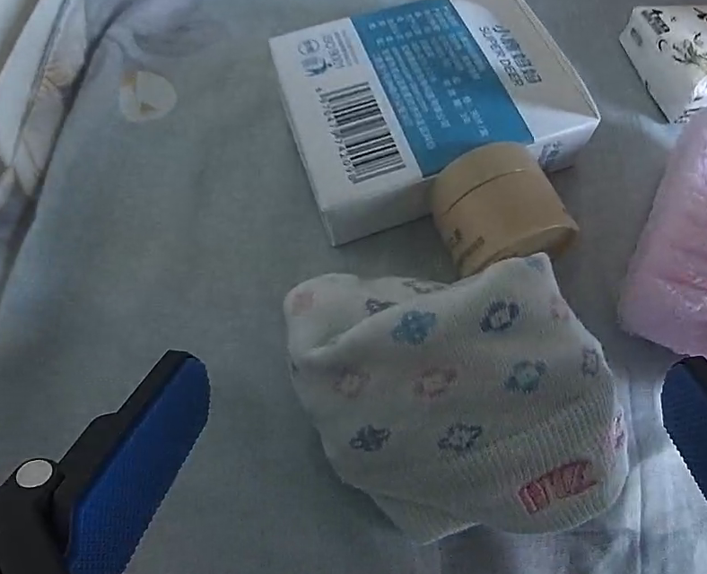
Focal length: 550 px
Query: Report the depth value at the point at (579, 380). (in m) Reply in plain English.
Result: The distance between the lens and the point at (579, 380) is 0.113 metres.
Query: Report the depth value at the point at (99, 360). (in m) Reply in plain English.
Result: The distance between the lens and the point at (99, 360) is 0.157 metres.
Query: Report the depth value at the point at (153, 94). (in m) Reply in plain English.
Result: The distance between the lens and the point at (153, 94) is 0.193 metres.
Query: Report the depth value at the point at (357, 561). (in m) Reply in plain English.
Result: The distance between the lens and the point at (357, 561) is 0.138 metres.
